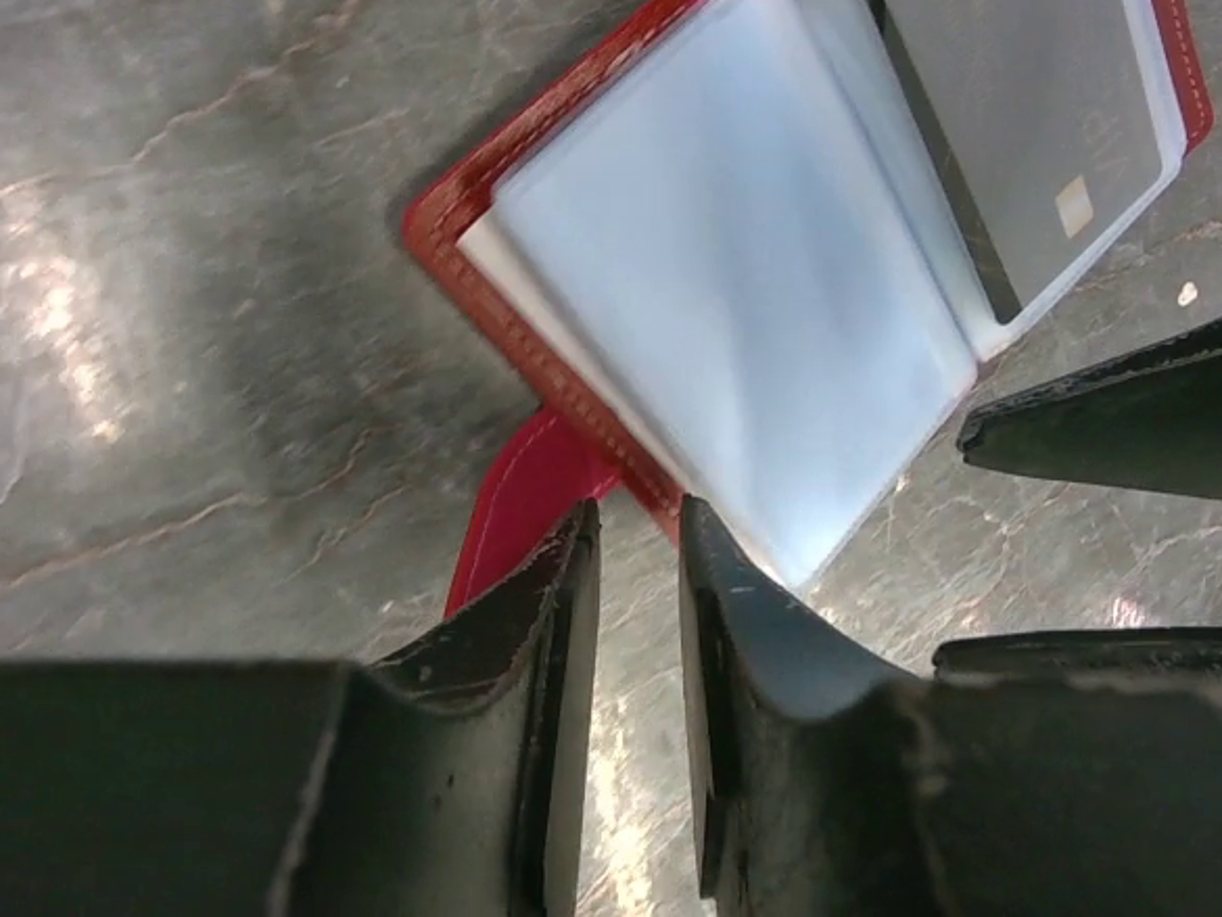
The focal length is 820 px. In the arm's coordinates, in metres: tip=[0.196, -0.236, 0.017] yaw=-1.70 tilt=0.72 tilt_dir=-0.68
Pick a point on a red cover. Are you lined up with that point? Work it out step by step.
Red cover: pixel (554, 456)
Going straight down, the gripper lands at: (618, 510)
Gap right in the picture ~ -0.013 m
Gap up in the picture ~ 0.013 m
Picture right, in the arm's axes = (cos(yaw), sin(yaw)) = (cos(-1.70), sin(-1.70)) = (-0.129, -0.992)
Picture up, in the arm's axes = (-sin(yaw), cos(yaw)) = (0.992, -0.129)
Move = gap right * picture right + gap up * picture up = -0.013 * (-0.129, -0.992) + 0.013 * (0.992, -0.129) = (0.015, 0.011) m
Target = tip + move = (0.196, -0.236) + (0.015, 0.011) = (0.211, -0.225) m
Distance to move = sqrt(0.015**2 + 0.011**2) = 0.019 m
Lined up (within 0.02 m)? 0.019 < 0.02, so yes
